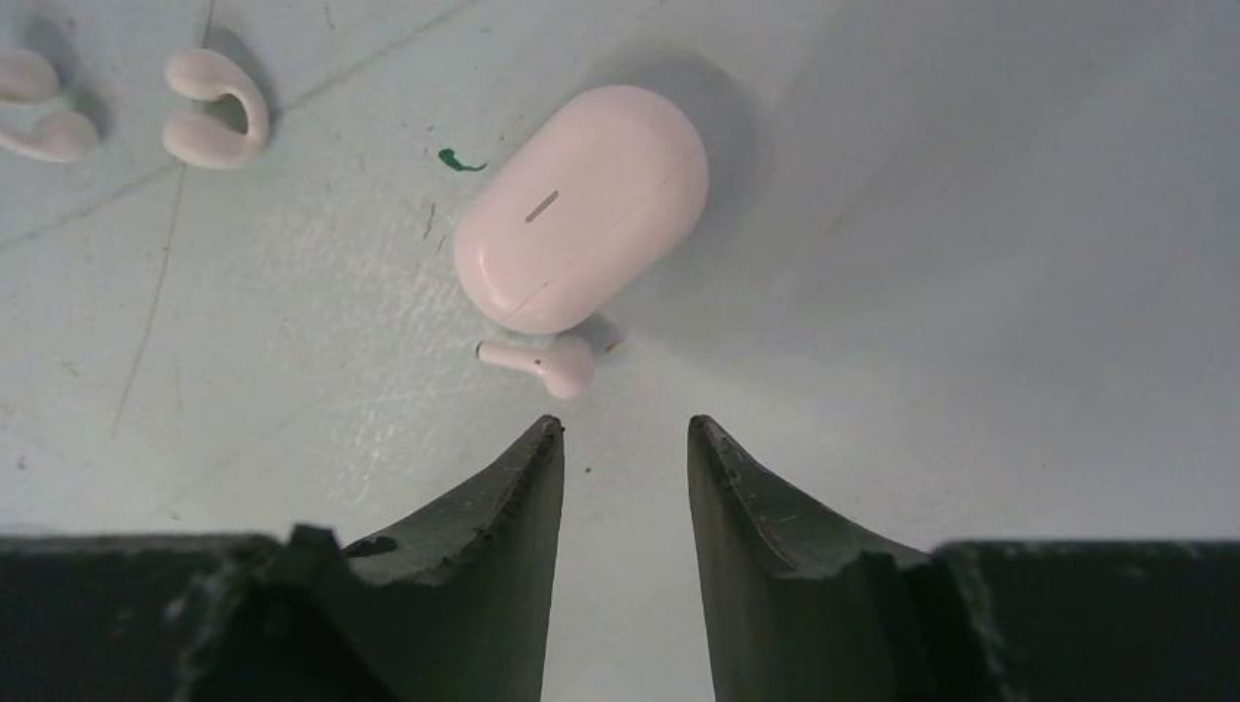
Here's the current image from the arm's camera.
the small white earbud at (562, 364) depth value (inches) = 7
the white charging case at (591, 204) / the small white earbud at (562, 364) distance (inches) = 2
